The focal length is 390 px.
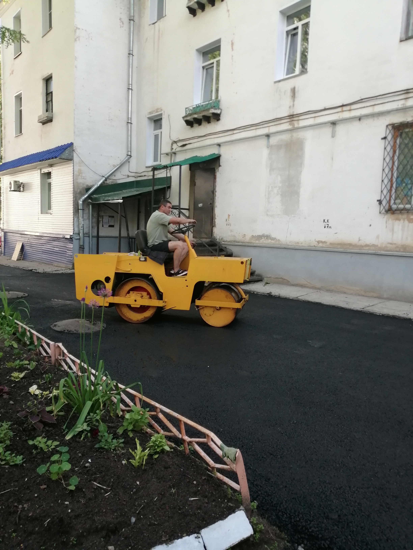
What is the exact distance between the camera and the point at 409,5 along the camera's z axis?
8.23 metres

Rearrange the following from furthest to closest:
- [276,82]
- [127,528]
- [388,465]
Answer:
[276,82] → [388,465] → [127,528]

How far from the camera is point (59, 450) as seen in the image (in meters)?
2.35

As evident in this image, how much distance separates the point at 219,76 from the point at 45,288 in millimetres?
8370

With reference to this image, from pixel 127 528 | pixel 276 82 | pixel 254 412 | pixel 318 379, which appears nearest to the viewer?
pixel 127 528

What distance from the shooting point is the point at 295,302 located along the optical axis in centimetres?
841

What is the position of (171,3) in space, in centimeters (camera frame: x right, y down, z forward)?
(-123, -955, 1354)

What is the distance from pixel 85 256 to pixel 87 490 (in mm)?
4696

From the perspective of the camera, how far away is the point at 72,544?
1.73 metres

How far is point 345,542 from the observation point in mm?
1944

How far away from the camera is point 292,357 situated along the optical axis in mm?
4836

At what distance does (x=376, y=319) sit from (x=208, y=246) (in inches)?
229

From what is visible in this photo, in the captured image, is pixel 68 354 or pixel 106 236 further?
pixel 106 236

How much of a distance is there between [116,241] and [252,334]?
10980 mm

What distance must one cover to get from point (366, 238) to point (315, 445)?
22.9 feet

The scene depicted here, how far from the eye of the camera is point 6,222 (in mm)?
19281

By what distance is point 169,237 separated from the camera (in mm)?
6598

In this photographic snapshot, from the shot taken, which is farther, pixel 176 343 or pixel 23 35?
pixel 23 35

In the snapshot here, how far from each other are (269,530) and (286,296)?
7.10 meters

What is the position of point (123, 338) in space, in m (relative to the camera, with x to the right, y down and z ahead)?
(-1.20, 0.91, 5.57)

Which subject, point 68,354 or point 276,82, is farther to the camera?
point 276,82

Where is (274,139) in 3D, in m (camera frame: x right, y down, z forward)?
(1.88, -3.75, 10.62)

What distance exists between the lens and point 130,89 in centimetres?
1523
